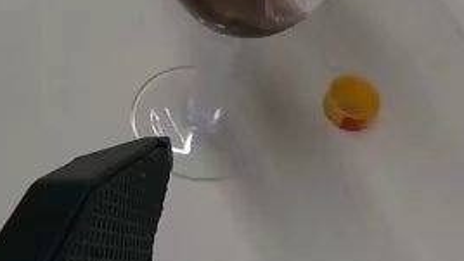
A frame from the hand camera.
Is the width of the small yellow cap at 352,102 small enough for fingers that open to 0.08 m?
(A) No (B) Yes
B
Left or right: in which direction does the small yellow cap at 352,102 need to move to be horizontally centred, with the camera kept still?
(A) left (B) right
A
